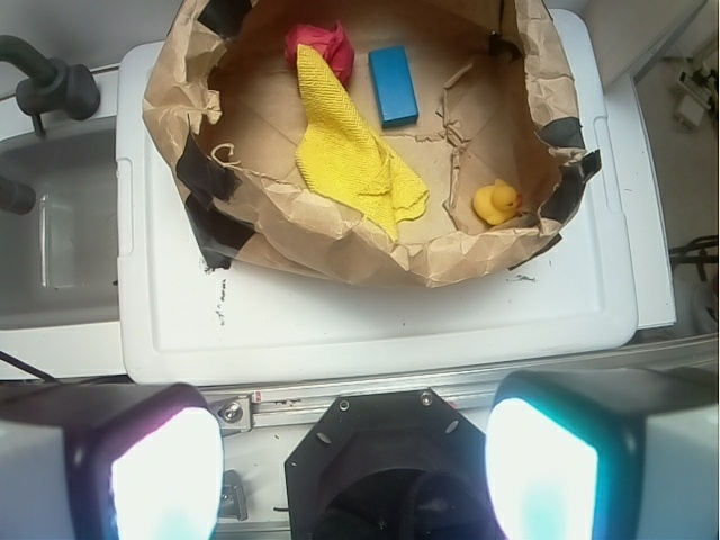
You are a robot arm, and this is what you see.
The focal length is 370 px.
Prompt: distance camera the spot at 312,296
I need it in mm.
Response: 307

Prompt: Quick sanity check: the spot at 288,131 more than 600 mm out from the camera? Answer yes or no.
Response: No.

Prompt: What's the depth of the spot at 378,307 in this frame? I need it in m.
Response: 0.31

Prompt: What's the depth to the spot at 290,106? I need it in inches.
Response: 12

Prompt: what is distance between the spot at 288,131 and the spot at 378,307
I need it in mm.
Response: 161

